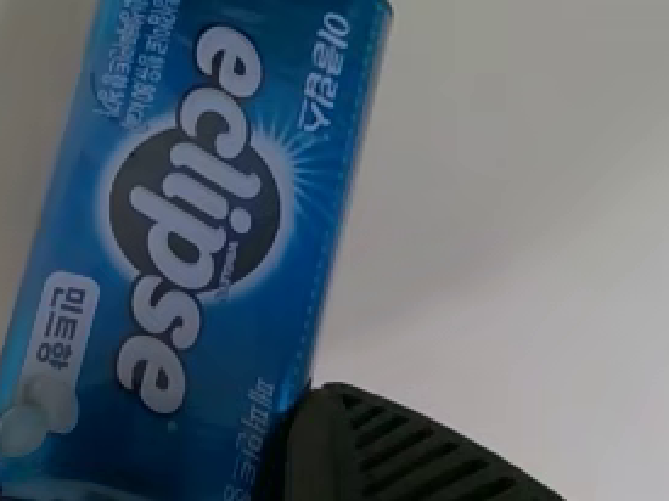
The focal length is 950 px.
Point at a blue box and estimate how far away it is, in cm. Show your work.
Position in the image: (152, 380)
Opposite edges: (43, 211), (327, 279)
Apparent span = sqrt((327 - 43)^2 + (279 - 211)^2) = 292 px
Physical span: about 3.6 cm
Distance from the camera = focal length * physical span / apparent span = 950 * 3.6 / 292 = 11.7 cm
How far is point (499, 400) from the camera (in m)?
0.162
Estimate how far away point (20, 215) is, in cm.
15.0
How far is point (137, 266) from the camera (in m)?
0.117
